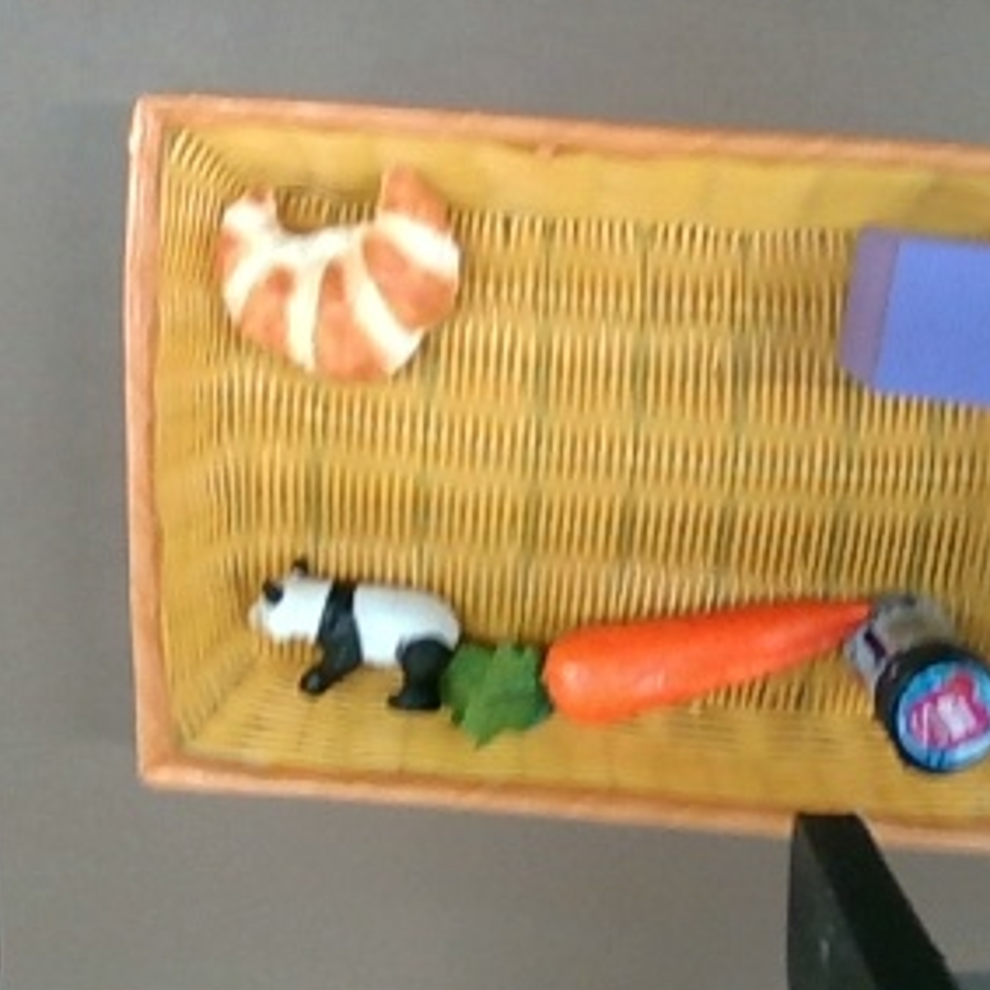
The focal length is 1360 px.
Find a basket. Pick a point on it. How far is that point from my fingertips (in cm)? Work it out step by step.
Where the fingertips would meet: at (391, 895), depth ~ 16.4 cm
Basket: at (631, 435), depth ~ 59.9 cm
Forward = object depth - fingertip depth = 59.9 - 16.4 = 43.5 cm
Right of the fingertips ~ 7.9 cm
Down from the fingertips ~ -3.9 cm
Straight-line distance = sqrt(forward**2 + right**2 + down**2) = sqrt(43.5**2 + 7.9**2 + (-3.9)**2) = 44.4 cm
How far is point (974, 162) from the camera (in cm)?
51.7
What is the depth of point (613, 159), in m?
0.534
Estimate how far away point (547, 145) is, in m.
0.527
